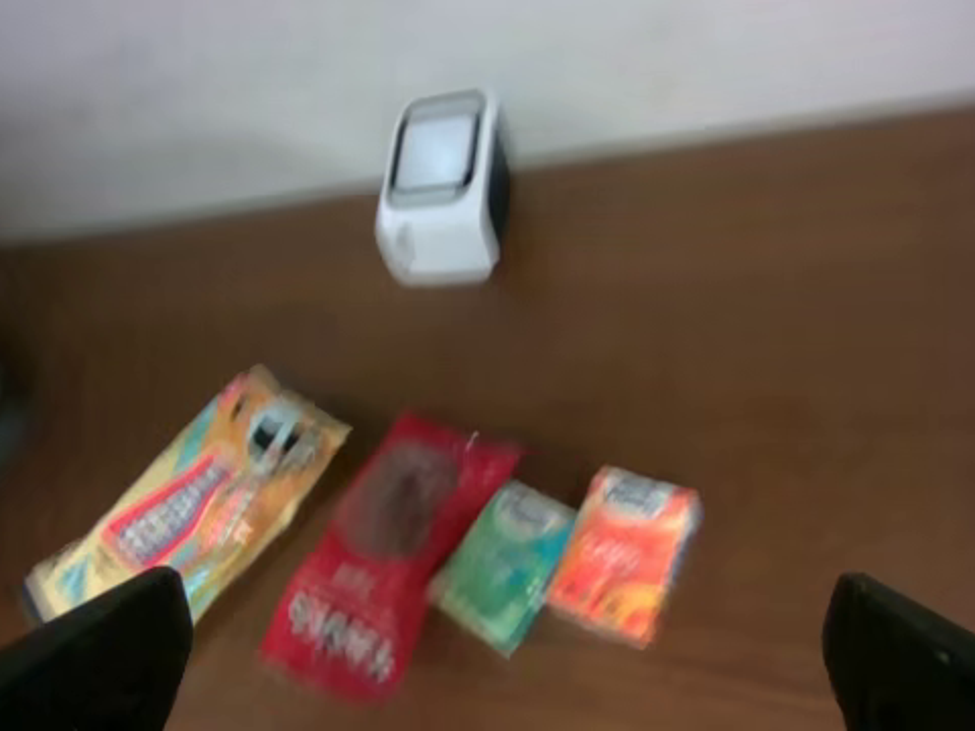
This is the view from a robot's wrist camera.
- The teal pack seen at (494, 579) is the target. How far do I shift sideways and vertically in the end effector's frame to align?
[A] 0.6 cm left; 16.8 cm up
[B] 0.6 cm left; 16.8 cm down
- [B]
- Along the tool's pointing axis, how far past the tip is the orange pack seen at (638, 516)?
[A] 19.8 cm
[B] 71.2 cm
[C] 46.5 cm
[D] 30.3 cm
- [A]
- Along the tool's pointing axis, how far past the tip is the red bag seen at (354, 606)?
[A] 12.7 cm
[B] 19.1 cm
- [B]
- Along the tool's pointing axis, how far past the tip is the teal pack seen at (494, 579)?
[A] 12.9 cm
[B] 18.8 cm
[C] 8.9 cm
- [B]
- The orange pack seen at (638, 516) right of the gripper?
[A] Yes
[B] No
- [A]
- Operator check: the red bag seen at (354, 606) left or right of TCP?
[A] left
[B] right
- [A]
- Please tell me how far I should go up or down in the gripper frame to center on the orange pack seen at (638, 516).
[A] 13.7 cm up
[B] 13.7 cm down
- [B]
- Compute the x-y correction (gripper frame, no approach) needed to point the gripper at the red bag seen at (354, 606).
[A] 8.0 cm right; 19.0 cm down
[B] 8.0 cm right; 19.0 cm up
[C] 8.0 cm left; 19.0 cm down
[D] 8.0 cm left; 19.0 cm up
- [C]
